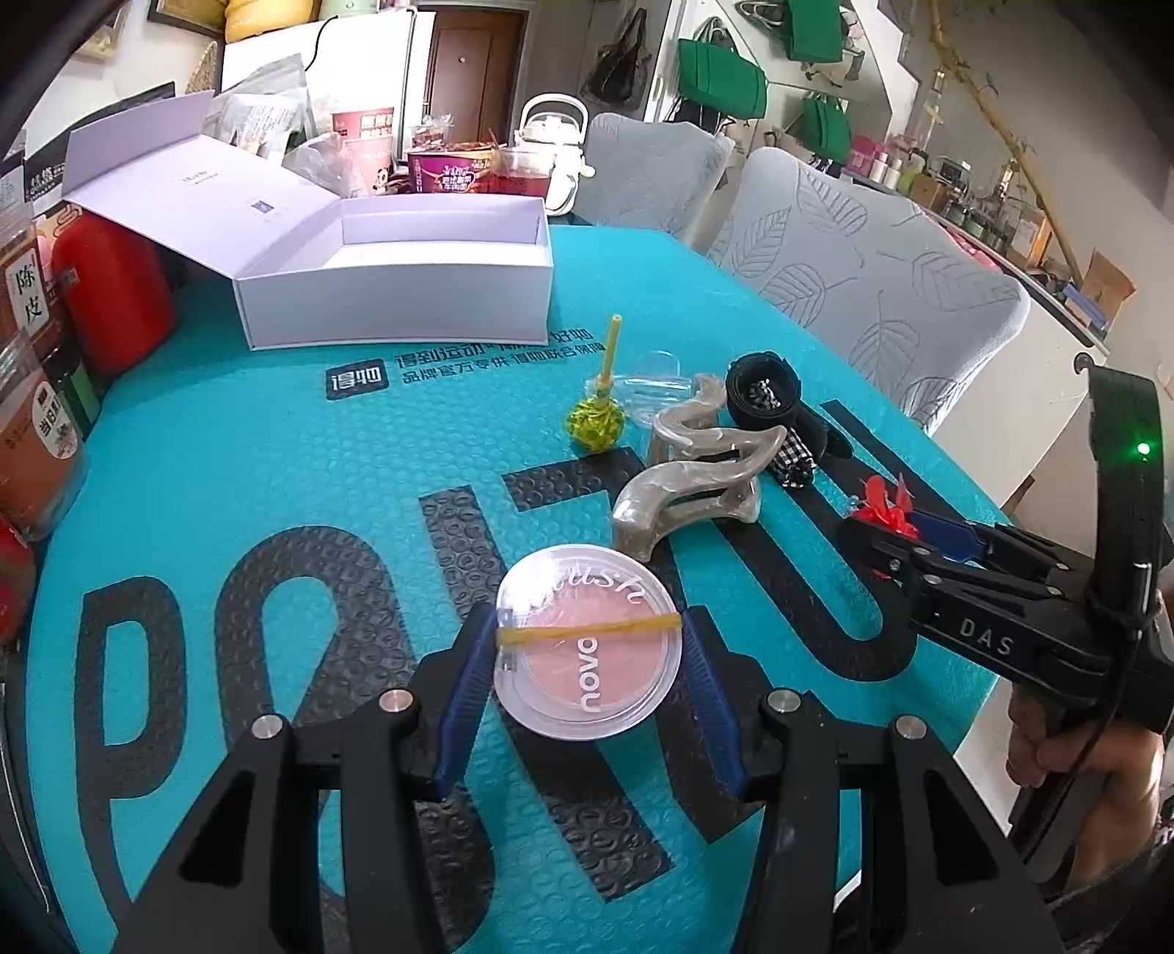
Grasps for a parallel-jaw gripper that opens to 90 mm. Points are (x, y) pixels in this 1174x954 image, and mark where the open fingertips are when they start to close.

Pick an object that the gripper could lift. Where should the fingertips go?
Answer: [[567, 368], [638, 376]]

